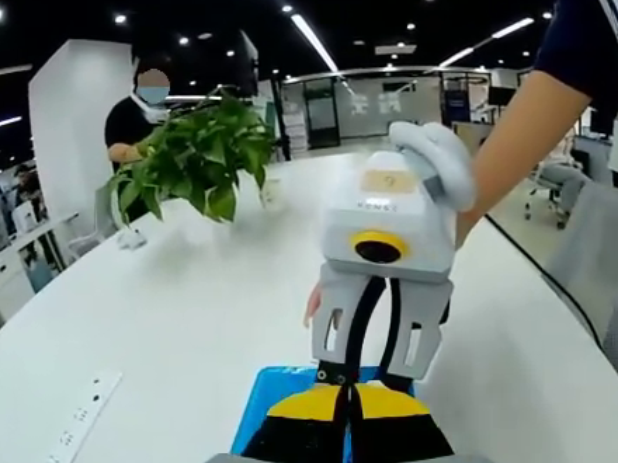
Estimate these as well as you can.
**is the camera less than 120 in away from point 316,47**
no

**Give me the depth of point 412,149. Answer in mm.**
The camera is 154 mm from point 412,149.

